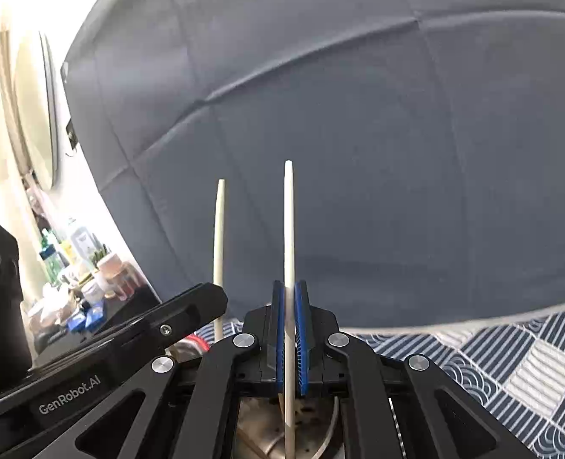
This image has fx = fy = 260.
Measured from the camera, the farther of pixel (466, 353) and pixel (431, 55) is pixel (466, 353).
Pixel (235, 108) appears at a camera distance of 231 millimetres.
As far as I can tell, pixel (127, 278) is 511 millimetres from the camera.
The photo places pixel (431, 338) at a depth of 255 millimetres.
In camera coordinates, pixel (414, 225) has a depth of 216 millimetres.
Pixel (457, 287) sits 226 millimetres from the camera.
A string stretched from pixel (414, 225) to pixel (235, 108) would measure 200 millimetres.
The distance from pixel (127, 278) to pixel (431, 338) is 584 millimetres.
